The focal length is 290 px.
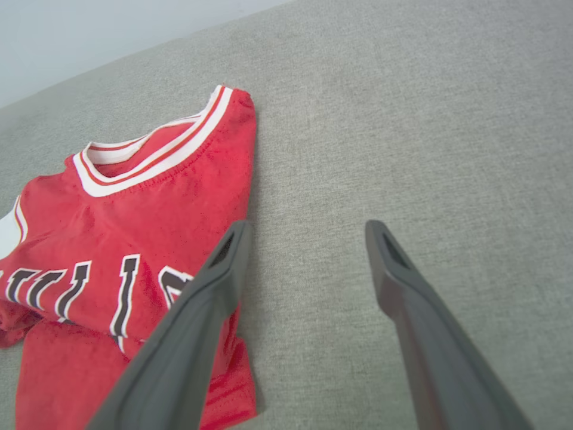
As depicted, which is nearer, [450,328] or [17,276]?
[450,328]

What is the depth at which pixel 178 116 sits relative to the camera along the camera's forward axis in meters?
0.281

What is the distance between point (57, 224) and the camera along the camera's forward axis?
23.8 cm

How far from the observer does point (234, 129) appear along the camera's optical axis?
0.742ft

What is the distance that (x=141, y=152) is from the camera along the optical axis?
242 millimetres

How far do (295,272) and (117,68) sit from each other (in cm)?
39.2

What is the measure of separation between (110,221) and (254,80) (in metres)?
0.174

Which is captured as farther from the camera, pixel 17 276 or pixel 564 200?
pixel 17 276

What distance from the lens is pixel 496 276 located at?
149 mm

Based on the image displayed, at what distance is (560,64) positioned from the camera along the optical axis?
0.628 feet

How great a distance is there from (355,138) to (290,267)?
10.3cm

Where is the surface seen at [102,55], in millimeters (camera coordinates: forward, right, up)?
(581, -365, 316)

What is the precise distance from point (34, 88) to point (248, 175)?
2.376ft

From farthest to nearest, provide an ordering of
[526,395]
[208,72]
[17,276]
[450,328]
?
[208,72] → [17,276] → [526,395] → [450,328]

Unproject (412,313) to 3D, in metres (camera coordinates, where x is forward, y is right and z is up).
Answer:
(0.073, 0.032, -0.025)

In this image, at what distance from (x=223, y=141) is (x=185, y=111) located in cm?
9.0

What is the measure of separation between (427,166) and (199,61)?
274 mm

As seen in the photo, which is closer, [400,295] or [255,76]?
[400,295]

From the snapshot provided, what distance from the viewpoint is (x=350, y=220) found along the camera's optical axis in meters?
0.185

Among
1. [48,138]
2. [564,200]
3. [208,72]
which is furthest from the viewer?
[48,138]

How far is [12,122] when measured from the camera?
421 millimetres

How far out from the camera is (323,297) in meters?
0.172

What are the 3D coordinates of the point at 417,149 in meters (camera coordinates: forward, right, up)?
(0.191, 0.088, 0.044)
